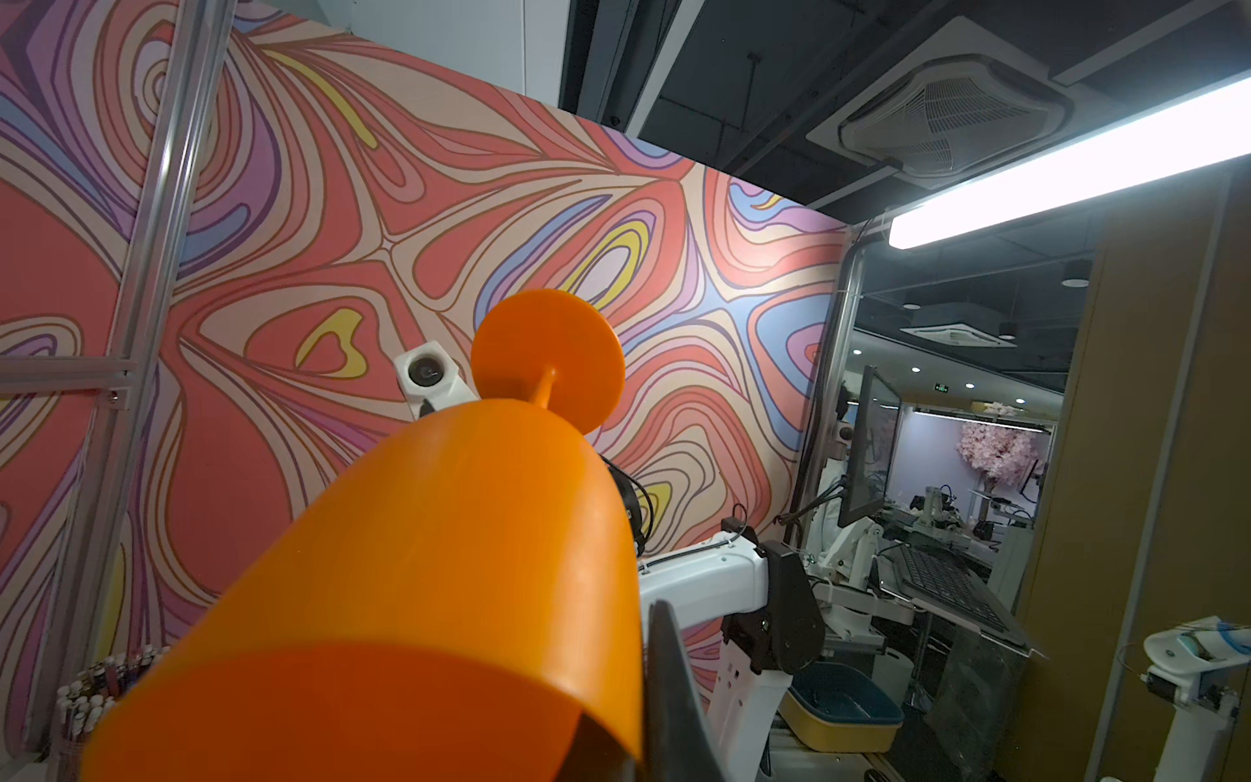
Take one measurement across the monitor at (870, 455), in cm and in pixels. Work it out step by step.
Physical span ≈ 22.1 cm
Edge pixels: (859, 518), (884, 381)
Span in the image = √((884 - 859)² + (518 - 381)²) = 139 px
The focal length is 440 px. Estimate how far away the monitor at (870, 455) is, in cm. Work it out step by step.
Distance = focal length × physical span / span in the image = 440 × 22.1 / 139 = 70.0 cm
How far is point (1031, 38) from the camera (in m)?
1.705
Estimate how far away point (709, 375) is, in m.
0.757
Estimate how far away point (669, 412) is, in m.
0.743
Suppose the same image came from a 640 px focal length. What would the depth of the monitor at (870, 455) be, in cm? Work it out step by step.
Distance = focal length × physical span / span in the image = 640 × 22.1 / 139 = 101.8 cm
